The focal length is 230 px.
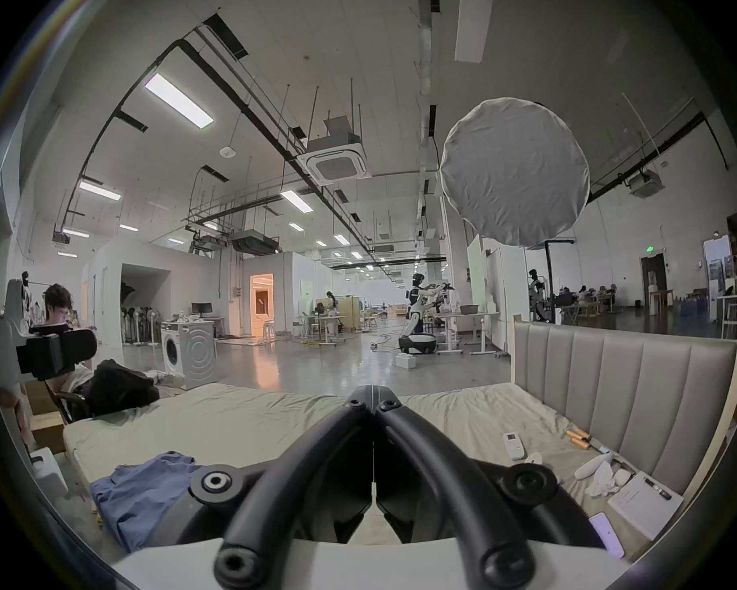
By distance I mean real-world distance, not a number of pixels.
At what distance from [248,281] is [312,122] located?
5808mm

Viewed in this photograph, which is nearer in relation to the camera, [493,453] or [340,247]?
[493,453]

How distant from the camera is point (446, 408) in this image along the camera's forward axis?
35.67 inches

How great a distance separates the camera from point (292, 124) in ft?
13.440

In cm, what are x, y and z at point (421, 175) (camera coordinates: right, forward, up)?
(139.3, 541.0, 318.8)

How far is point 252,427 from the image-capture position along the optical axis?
769mm

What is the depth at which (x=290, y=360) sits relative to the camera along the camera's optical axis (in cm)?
422.1

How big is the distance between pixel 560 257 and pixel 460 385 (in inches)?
294.08

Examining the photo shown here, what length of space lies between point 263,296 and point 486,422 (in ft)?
26.967

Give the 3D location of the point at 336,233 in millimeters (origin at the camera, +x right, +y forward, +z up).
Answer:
(-1136, 7836, 2187)

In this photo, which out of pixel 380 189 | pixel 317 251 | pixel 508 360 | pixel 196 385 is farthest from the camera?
pixel 317 251

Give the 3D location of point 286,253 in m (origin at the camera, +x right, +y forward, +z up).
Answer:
(-2.862, 7.491, 1.437)

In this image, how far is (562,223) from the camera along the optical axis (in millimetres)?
860

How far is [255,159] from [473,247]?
607.4 cm

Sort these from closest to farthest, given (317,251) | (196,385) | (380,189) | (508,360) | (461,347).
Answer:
(196,385), (508,360), (461,347), (380,189), (317,251)

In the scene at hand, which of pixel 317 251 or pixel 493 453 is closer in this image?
pixel 493 453

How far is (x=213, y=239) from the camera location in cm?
658.0

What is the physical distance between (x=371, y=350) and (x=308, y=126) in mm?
5434

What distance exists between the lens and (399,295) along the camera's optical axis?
7553 millimetres

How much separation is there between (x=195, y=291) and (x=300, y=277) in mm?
3812

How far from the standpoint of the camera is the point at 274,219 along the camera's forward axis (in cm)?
798.4

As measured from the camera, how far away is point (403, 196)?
311.05 inches

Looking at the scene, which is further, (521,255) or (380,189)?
(380,189)
